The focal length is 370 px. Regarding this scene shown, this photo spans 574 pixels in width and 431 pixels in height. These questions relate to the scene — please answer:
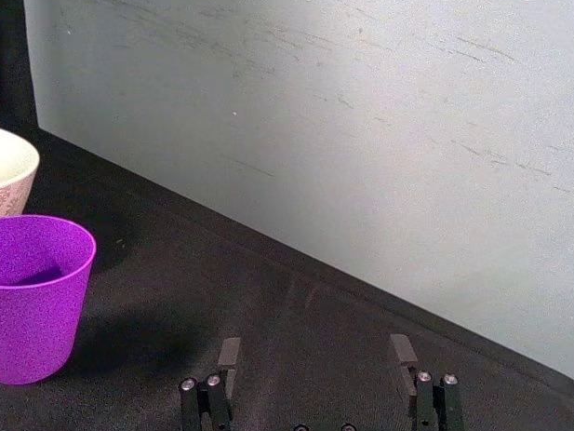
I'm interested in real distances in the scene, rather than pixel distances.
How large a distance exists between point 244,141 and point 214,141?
0.068m

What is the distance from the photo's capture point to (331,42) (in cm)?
61.9

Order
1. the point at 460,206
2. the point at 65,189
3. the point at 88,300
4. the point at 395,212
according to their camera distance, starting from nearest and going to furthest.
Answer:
the point at 88,300 < the point at 65,189 < the point at 460,206 < the point at 395,212

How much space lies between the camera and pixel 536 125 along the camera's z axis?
0.567 meters

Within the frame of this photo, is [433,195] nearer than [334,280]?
No

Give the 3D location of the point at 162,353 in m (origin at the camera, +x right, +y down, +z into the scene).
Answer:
(-0.091, 0.101, 0.267)

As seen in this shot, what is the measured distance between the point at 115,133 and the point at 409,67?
641mm

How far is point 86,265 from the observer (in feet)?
0.630

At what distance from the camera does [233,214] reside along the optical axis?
0.809 metres

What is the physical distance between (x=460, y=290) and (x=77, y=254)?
0.682m

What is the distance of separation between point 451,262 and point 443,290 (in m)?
0.066

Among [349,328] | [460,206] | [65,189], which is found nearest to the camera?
[349,328]

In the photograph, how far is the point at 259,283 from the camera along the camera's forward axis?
0.364 meters

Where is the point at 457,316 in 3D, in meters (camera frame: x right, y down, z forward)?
(0.342, 0.202, 0.731)

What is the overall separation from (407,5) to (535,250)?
1.540 ft

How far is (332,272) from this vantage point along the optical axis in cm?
41.4

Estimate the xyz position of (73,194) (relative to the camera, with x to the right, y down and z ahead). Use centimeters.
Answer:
(-23.0, -2.3, 39.5)

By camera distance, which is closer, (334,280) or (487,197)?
(334,280)

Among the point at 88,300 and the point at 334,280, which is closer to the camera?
the point at 88,300

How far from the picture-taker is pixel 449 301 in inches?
28.47

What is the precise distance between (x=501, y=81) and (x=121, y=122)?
2.460 feet

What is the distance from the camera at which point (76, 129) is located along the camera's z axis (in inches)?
34.15

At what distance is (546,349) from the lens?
698 millimetres
